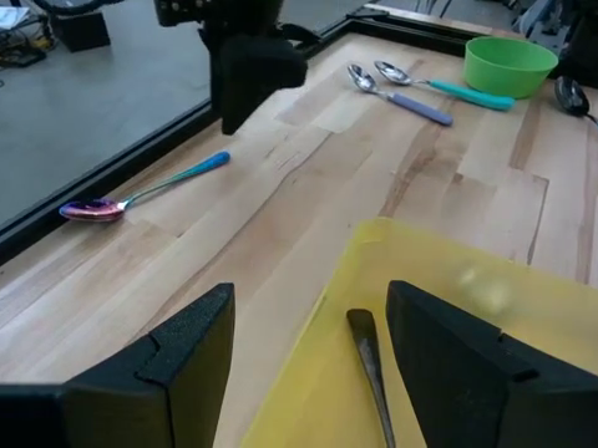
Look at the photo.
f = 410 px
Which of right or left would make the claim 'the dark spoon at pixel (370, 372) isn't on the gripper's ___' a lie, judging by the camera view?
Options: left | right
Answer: right
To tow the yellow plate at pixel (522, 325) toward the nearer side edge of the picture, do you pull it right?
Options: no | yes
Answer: yes
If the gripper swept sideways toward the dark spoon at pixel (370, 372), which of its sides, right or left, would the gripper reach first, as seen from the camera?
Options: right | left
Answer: left
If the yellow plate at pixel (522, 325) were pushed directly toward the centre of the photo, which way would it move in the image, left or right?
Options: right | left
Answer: left
